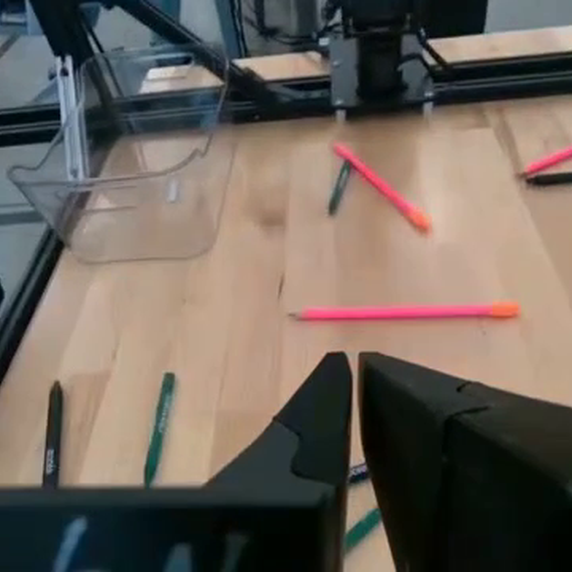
[request] In the wrist camera image, does the pink pencil at (502, 309) need to be moved right or left to be at the black pen at (54, 413)?
1. left
2. right
[reply] 1.
[request] how far and which way, in camera directions (left/right, up/down, forward/back), is the black pen at (54, 413) from the dark green pen at (164, 404)?
1. 8.6 centimetres right; 0.8 centimetres down; 0.2 centimetres forward
2. 8.6 centimetres left; 0.8 centimetres down; 0.2 centimetres forward
[reply] 2.
[request] To be placed on the black pen at (54, 413), does the pink pencil at (502, 309) have to go down or up in the frame?
1. down
2. up
[reply] 1.
[request] Looking at this image, if the gripper moves 40 centimetres forward, will the fingertips travel beyond the pink pencil at (502, 309)?
1. Yes
2. No
[reply] 1.
